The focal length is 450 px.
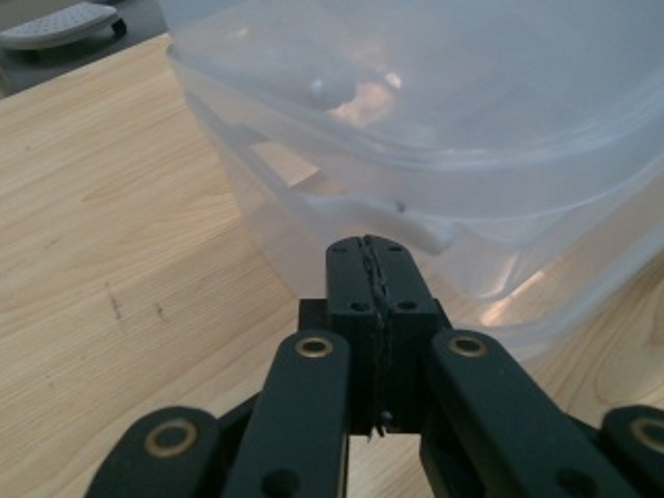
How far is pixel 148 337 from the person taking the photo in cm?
23.8

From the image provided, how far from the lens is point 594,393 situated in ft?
0.67

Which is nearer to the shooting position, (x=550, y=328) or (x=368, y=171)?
(x=550, y=328)

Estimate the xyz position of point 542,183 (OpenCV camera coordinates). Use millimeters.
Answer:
(130, -40, 282)

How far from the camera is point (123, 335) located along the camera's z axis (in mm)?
239

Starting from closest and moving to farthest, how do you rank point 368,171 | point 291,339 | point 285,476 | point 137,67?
point 285,476
point 291,339
point 368,171
point 137,67

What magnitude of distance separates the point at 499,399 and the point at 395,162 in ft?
0.81

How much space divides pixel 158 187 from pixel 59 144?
111 millimetres

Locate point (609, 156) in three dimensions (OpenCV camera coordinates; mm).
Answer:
(176, -59, 291)

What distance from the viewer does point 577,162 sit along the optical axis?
11.36 inches

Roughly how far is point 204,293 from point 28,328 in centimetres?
10.1

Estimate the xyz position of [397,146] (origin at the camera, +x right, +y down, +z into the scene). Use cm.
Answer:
(4.4, -6.9, 30.4)

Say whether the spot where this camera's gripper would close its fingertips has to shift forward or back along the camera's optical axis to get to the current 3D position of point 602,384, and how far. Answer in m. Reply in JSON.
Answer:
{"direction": "forward", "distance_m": 0.092}

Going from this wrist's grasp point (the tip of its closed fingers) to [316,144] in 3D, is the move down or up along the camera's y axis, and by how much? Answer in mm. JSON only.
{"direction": "up", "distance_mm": 81}

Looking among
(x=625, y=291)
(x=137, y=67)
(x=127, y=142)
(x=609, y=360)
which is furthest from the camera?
(x=137, y=67)

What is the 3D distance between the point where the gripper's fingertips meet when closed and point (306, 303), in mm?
21

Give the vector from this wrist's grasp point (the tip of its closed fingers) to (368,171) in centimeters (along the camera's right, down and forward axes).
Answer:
(1.8, -5.8, 18.4)

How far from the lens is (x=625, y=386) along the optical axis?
0.20 m

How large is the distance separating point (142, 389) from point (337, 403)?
193mm

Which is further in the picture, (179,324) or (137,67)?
(137,67)

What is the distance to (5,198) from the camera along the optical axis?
312 mm

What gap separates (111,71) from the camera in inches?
16.01

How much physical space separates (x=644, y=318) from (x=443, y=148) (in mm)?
149

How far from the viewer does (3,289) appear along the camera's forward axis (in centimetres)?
26.4

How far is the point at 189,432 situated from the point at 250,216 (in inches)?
9.05

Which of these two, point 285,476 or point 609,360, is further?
point 609,360

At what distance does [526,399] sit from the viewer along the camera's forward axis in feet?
0.20
